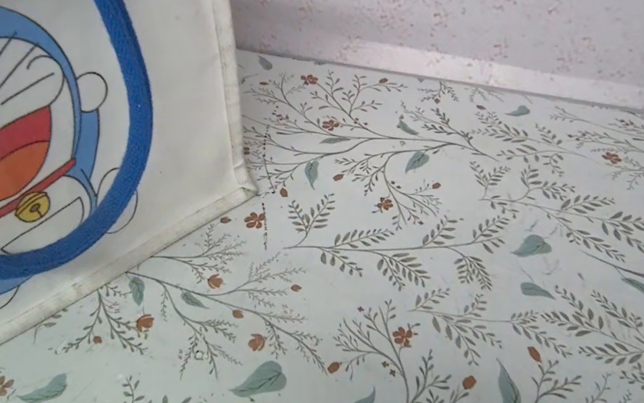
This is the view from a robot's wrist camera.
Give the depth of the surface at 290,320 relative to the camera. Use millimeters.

334

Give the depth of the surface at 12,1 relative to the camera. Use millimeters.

221

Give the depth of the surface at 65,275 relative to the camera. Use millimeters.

344

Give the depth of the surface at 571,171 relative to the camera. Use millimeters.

447

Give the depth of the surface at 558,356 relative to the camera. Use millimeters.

325

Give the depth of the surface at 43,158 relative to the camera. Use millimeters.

274

